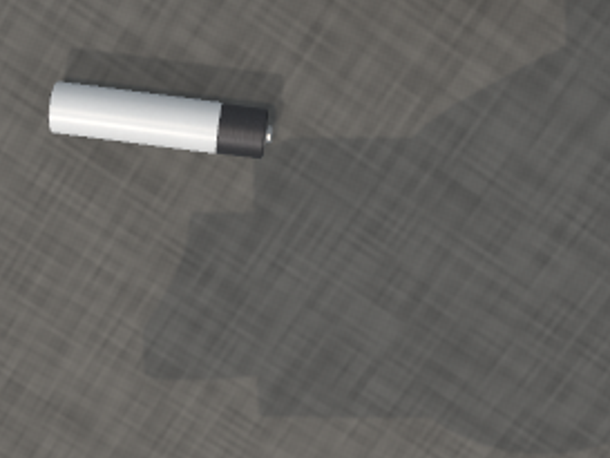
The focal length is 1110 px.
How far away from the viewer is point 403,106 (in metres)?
0.23

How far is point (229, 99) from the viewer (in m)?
0.23

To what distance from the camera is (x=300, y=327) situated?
24.2cm

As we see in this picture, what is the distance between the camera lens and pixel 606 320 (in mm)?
242

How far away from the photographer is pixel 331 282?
0.24 m

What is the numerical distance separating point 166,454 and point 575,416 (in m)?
0.09

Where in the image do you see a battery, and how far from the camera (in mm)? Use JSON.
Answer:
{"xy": [159, 119], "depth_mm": 222}

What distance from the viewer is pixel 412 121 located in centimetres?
23.3

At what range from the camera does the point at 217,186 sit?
0.23 meters

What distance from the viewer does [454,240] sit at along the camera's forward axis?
238 millimetres

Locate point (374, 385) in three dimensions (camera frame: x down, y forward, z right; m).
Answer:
(0.035, 0.244, 0.015)

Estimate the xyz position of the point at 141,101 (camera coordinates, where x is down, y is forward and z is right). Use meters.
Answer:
(-0.026, 0.223, -0.033)
